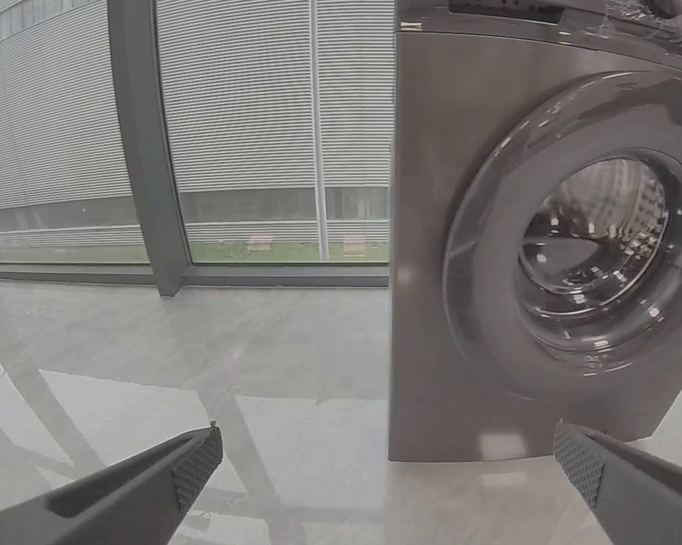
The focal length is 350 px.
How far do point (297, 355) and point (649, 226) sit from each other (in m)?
0.844

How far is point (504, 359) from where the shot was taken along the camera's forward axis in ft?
1.441

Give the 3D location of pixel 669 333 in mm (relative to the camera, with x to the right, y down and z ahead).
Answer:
(529, 108, 427)

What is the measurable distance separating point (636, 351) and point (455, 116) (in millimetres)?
479

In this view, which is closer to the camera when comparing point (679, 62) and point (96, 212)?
point (679, 62)

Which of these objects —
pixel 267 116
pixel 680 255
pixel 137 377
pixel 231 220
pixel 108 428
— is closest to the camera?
pixel 680 255

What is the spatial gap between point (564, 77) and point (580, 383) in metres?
0.465

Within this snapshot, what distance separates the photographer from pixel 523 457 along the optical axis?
0.602 meters

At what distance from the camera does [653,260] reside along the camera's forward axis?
417 millimetres

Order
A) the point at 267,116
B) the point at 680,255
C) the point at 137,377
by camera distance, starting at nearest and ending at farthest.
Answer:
the point at 680,255 → the point at 137,377 → the point at 267,116

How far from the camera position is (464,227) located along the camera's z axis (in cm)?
35.5

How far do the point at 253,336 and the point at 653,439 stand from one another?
1.073 m

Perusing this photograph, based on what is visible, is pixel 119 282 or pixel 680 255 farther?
pixel 119 282

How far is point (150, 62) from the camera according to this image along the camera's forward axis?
3.163 feet

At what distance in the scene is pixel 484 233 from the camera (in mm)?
350

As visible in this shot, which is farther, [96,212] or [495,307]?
[96,212]

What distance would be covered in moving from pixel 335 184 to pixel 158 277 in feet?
2.364

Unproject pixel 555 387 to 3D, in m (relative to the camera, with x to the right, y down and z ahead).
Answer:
(0.336, 0.189, 0.488)

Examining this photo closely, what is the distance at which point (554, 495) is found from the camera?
531 mm

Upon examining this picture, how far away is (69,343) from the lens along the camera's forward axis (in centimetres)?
100.5

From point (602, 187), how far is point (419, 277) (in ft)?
0.859

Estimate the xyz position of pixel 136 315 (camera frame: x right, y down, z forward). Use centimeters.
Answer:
(-71.2, 15.3, 114.8)

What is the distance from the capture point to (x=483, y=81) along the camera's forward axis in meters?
0.309
